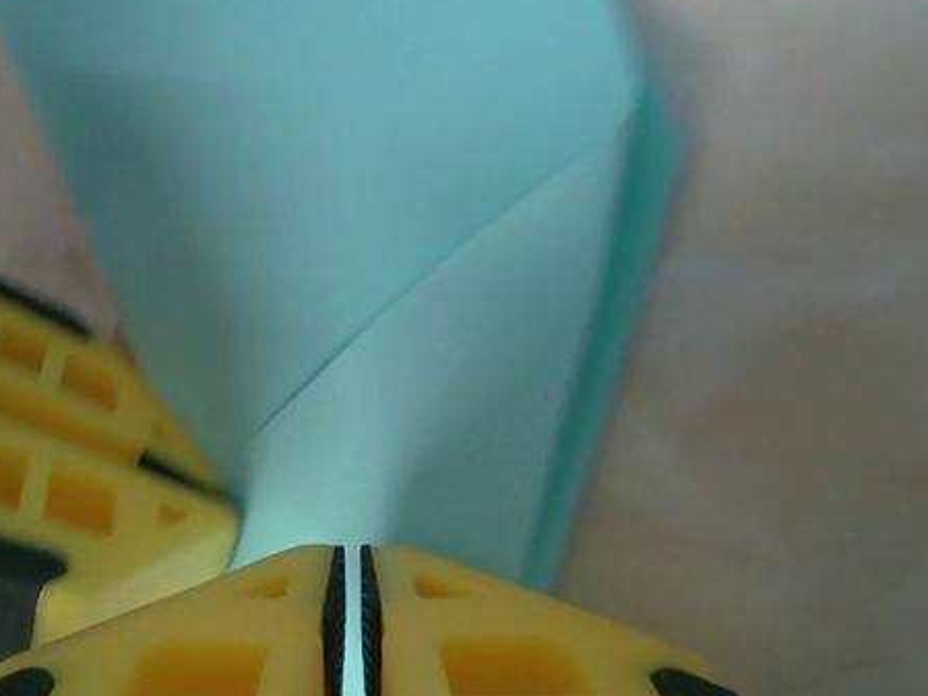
What's the approach distance from the fingertips to the teal paper sheet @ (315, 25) (m)?
Answer:
0.045
How far is the teal paper sheet laterally from where the fingertips are (m)?
Answer:
0.005 left
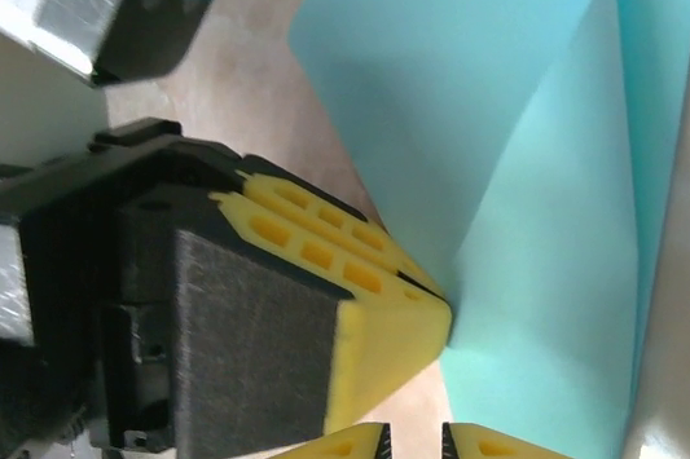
What's the approach distance from the fingertips to the paper @ (470, 67) (m)?
Answer:
0.067
How far is the paper @ (470, 67) laterally from where the fingertips are (m)?
Answer:
0.014 right
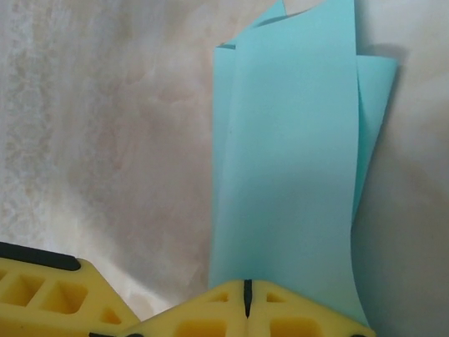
What's the approach distance from the fingertips to the teal paper sheet @ (292, 118) (m)?
Answer:
0.016
How far is the teal paper sheet @ (292, 118) laterally from where the fingertips are (m)?
Answer:
0.011 right
